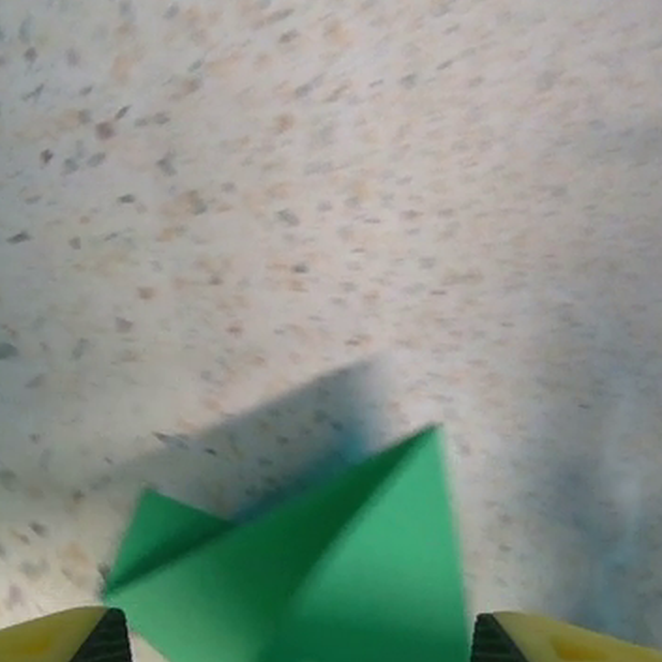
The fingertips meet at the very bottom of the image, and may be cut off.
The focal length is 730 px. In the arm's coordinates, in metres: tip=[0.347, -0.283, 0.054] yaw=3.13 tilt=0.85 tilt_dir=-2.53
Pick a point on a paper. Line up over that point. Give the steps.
Paper: at (329, 584)
Where the gripper would land: (121, 567)
Error right in the image ≈ 0.025 m
Error up in the image ≈ -0.002 m
Image right, in the arm's axes = (cos(yaw), sin(yaw)) = (cos(3.13), sin(3.13)) = (-1.000, 0.012)
Image up, in the arm's axes = (-sin(yaw), cos(yaw)) = (-0.012, -1.000)
Move = error right × image right + error up × image up = 0.025 × (-1.000, 0.012) + (-0.002) × (-0.012, -1.000) = (-0.025, 0.002) m
Goal = tip + move = (0.347, -0.283) + (-0.025, 0.002) = (0.322, -0.281) m
Distance to move = √((-0.025)² + 0.002²) = 0.025 m
Lined up already (within 0.02 m)? 0.025 ≥ 0.02, so no
